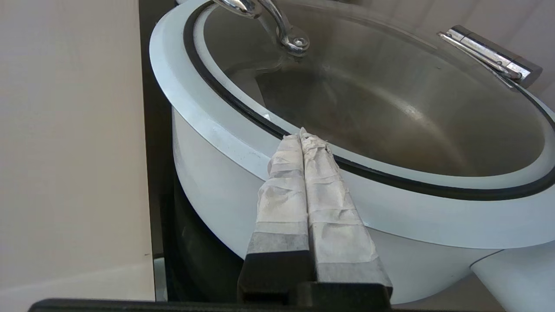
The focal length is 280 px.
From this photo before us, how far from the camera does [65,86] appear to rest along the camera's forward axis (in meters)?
0.29

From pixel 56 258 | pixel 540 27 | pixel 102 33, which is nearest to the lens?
pixel 56 258

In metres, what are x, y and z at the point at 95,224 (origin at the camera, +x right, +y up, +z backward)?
(-0.134, -0.049, -0.203)

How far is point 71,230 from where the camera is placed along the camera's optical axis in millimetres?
197

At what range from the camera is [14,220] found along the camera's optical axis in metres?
0.19

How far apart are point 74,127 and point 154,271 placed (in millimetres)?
157

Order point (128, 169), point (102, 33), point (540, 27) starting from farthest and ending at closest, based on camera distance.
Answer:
point (102, 33) > point (540, 27) > point (128, 169)

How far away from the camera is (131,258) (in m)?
0.19

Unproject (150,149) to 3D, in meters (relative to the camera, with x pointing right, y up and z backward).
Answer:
(-0.117, 0.007, -0.254)

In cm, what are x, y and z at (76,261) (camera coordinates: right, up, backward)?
(-13.5, -6.9, -18.4)

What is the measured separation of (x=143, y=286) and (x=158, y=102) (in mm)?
193

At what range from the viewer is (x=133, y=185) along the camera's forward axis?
0.23m

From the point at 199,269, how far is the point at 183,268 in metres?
0.01

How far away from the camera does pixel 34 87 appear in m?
0.28

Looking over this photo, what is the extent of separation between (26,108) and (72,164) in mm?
90

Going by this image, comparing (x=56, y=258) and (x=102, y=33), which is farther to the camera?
(x=102, y=33)

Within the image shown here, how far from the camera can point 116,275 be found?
18.2 cm

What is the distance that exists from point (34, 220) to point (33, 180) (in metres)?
0.04

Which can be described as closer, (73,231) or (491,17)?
(73,231)

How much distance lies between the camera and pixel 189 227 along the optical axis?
21.9cm

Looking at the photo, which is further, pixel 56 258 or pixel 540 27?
pixel 540 27

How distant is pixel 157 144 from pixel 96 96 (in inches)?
3.83

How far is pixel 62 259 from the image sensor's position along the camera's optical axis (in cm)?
18.2
